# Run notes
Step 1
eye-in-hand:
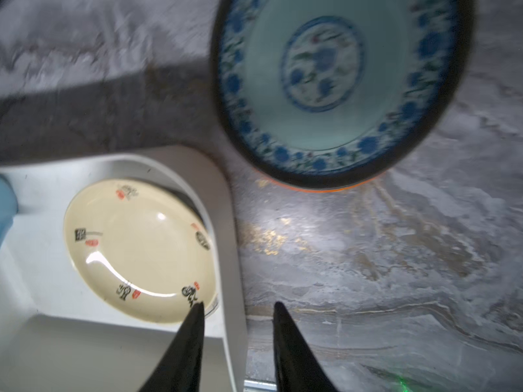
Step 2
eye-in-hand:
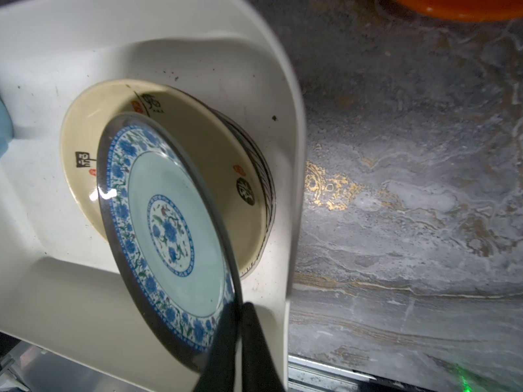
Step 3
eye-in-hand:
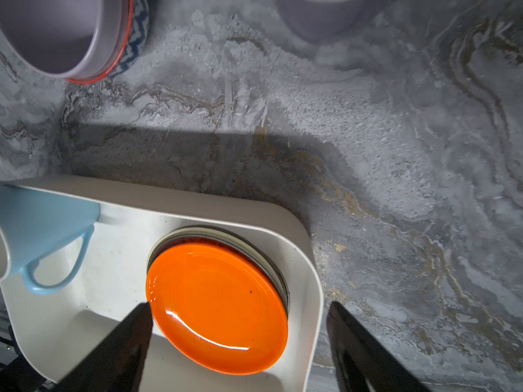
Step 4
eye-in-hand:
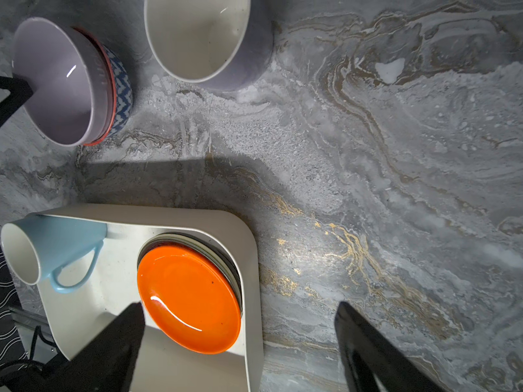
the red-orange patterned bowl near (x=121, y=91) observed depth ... 0.24 m
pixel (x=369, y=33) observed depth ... 0.20 m
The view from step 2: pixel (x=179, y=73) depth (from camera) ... 0.14 m
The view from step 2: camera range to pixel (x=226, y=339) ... 0.07 m
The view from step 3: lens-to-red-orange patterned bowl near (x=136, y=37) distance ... 0.16 m
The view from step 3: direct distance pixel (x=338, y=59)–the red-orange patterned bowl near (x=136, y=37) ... 0.16 m
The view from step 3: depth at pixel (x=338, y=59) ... 0.18 m
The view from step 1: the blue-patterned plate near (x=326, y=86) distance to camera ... 0.16 m
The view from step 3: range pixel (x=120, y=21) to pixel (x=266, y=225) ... 0.17 m
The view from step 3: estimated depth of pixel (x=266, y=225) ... 0.15 m
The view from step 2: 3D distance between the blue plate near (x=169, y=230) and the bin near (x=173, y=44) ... 0.11 m
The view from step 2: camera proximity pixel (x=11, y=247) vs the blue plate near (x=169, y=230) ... The blue plate near (x=169, y=230)
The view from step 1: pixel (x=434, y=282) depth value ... 0.21 m
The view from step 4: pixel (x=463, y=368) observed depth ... 0.25 m
